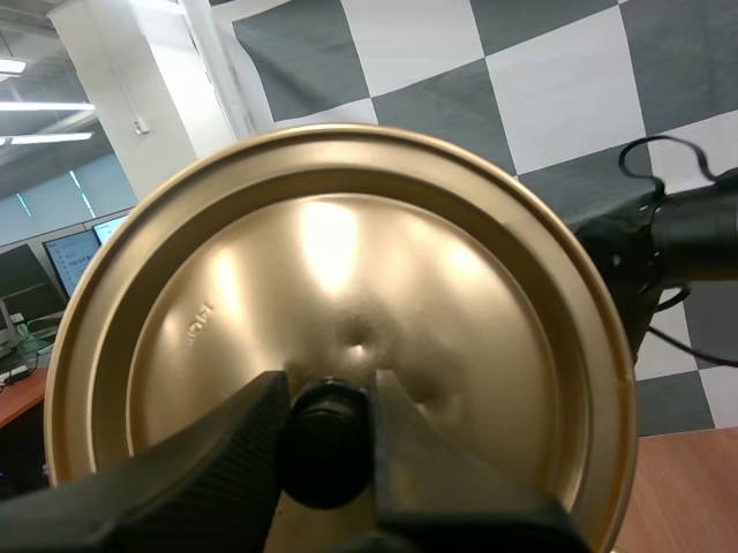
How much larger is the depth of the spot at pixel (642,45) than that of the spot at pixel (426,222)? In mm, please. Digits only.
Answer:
375
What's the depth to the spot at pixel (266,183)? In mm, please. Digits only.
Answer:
148
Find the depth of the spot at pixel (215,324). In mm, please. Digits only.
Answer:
146
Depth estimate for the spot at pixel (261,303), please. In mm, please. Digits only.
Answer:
146
